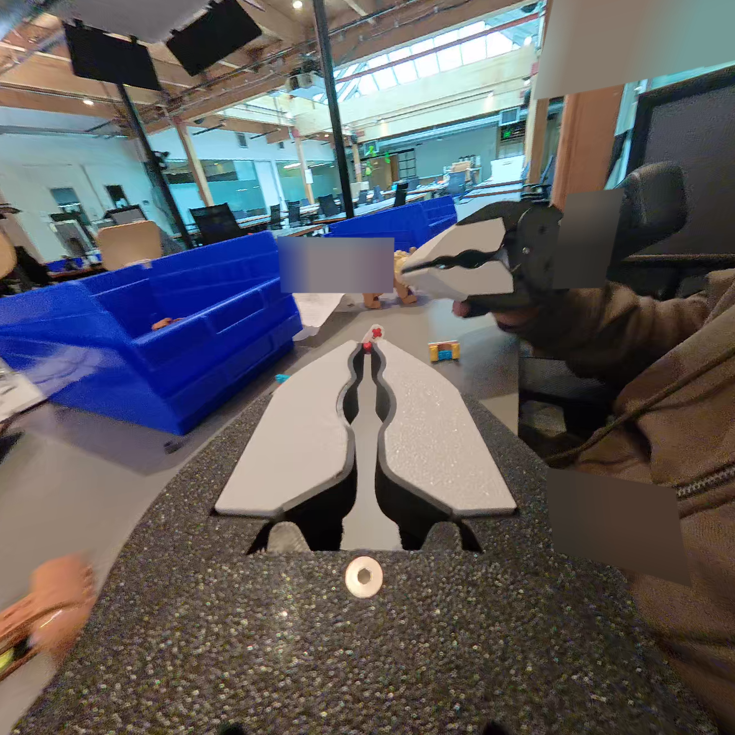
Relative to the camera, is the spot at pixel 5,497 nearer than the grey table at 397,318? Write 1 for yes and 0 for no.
1
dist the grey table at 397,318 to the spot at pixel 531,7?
About 683.4 cm.
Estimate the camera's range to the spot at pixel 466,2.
About 436.8 cm.
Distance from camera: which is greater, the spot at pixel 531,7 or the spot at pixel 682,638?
The spot at pixel 531,7.
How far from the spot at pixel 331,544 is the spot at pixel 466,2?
About 688.6 cm.
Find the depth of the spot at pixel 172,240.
About 290.1 cm.
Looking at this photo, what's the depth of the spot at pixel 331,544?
About 18.4 cm.
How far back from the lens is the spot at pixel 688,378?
About 18.8 cm.
